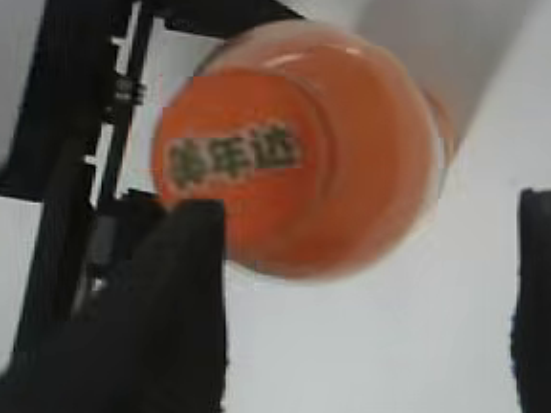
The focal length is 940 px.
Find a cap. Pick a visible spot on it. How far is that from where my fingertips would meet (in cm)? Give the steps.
Where the fingertips would meet: at (372, 269), depth ≈ 12.1 cm
Cap: at (255, 153), depth ≈ 15.0 cm
Ahead = object depth − fingertip depth = 15.0 − 12.1 = 2.9 cm
Right of the fingertips ≈ -1.9 cm
Down from the fingertips ≈ -1.2 cm
Total distance = √(ahead² + right² + down²) = √(2.9² + (-1.9)² + (-1.2)²) = 3.7 cm
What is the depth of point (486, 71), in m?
0.389
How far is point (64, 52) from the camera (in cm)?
25.9
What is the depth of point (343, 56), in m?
0.200
